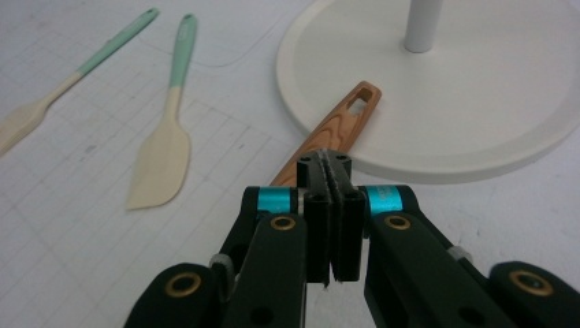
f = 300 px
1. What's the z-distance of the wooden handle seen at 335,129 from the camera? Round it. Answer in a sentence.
The camera is separated from the wooden handle seen at 335,129 by 6 inches.
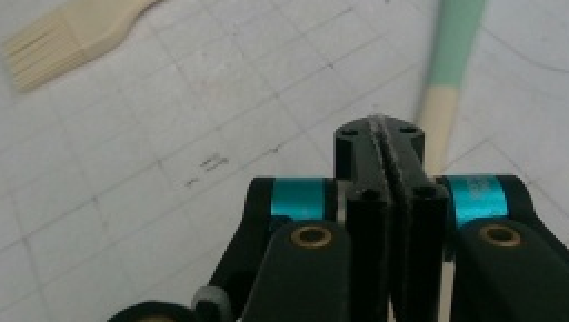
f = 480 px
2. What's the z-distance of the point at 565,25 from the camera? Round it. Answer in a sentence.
The camera is separated from the point at 565,25 by 7 inches.
